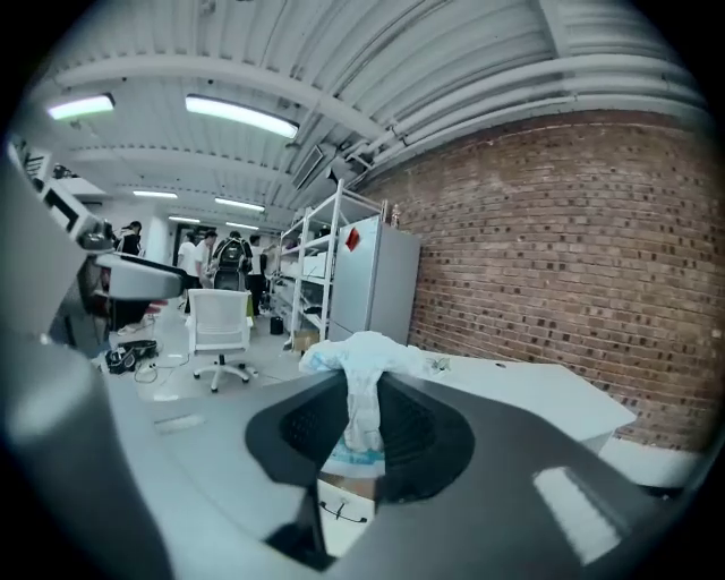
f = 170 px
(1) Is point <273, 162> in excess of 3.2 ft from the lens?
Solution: Yep.
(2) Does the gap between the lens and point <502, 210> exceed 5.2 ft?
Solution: Nope.
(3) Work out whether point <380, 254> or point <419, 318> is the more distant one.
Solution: Point <419, 318> is more distant.
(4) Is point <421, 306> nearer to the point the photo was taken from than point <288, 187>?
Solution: Yep.
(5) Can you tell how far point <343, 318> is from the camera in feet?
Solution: Around 4.3 ft.
